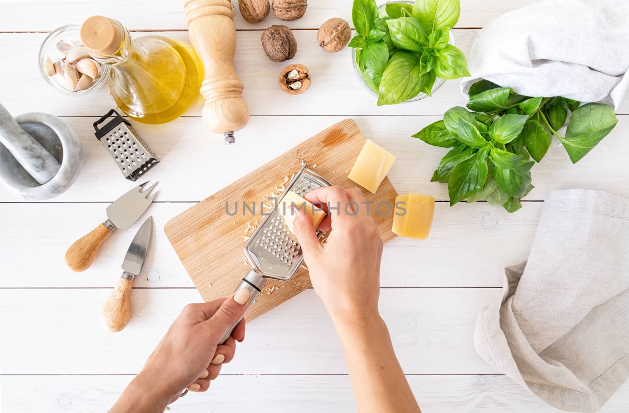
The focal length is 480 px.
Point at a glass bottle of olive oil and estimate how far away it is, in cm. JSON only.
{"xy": [144, 71], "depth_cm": 52.3}
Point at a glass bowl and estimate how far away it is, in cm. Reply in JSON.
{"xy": [58, 55], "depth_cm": 56.3}
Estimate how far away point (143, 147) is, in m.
0.566
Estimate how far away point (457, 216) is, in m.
0.592
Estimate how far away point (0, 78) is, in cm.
58.5
